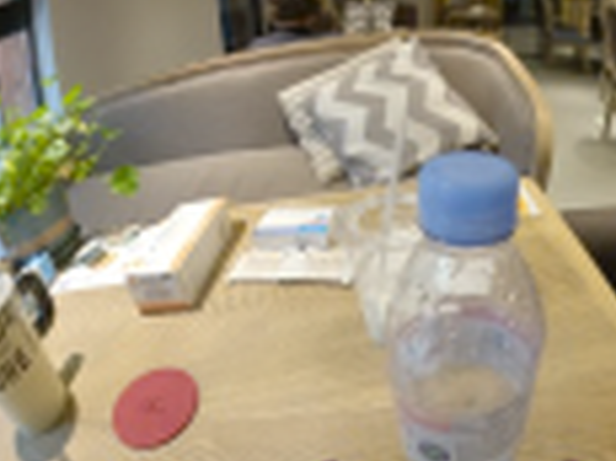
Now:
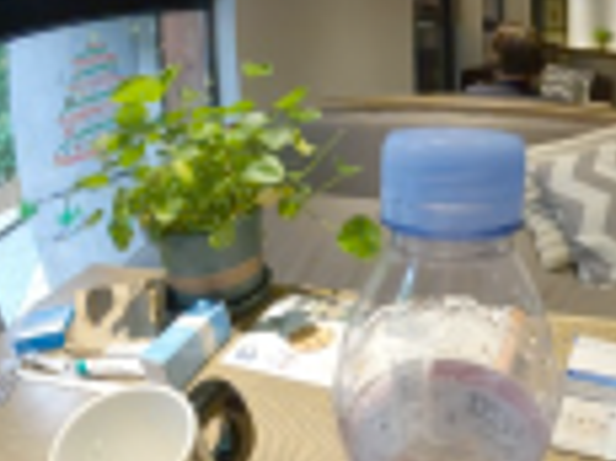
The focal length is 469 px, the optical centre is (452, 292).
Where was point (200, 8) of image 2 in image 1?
[23, 28]
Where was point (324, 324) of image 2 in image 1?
[111, 249]
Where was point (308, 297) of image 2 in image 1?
[104, 236]
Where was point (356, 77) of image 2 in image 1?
[164, 53]
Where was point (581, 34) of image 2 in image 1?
out of view
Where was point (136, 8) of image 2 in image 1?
out of view
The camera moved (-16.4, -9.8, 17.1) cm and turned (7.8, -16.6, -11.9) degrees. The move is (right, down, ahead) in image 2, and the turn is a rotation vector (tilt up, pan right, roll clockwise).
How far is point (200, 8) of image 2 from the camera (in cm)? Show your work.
In image 1: (23, 28)
Lens distortion: too large to triangulate
Depth by eye ≈ 137.5 cm
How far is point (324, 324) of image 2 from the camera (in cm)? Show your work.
In image 1: (111, 249)
Lens distortion: too large to triangulate
Depth by eye ≈ 50.5 cm
